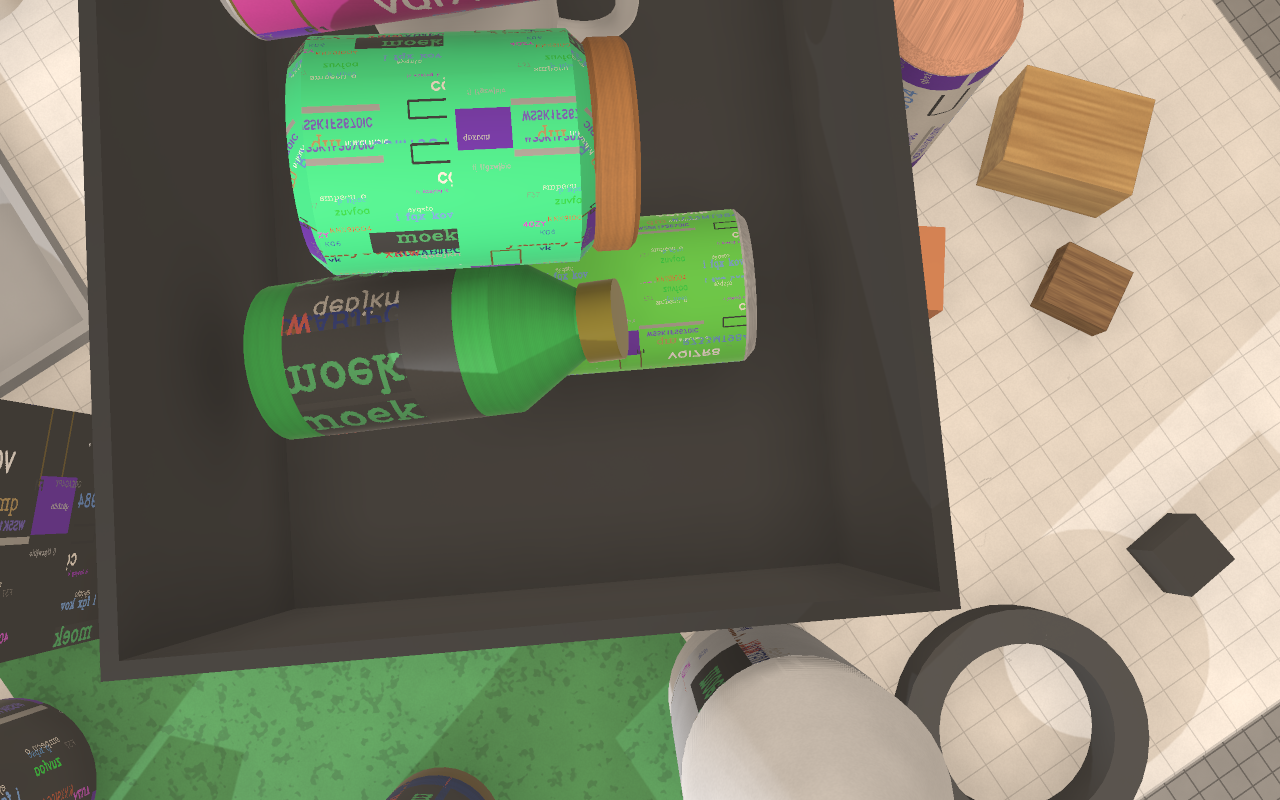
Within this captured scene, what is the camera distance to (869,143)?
0.370m

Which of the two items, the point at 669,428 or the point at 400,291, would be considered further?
the point at 669,428

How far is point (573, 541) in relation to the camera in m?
0.494

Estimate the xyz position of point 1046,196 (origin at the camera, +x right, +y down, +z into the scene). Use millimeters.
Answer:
(190, -95, 504)

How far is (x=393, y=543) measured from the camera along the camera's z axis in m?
0.494

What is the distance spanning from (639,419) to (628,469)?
2.4 centimetres

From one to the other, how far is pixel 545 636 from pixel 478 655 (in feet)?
0.584

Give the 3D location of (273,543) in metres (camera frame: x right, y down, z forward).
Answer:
(-0.159, 0.062, 0.470)

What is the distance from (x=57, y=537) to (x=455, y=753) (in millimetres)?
191

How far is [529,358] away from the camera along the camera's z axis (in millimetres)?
385

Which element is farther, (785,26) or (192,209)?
(785,26)

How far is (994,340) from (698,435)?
147 mm

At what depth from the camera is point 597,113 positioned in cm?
34.2

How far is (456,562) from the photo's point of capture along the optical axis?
1.619 ft

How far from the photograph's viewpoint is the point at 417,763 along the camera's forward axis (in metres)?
0.488

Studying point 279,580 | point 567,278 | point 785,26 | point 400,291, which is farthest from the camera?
point 785,26

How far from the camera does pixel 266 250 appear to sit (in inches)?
19.42
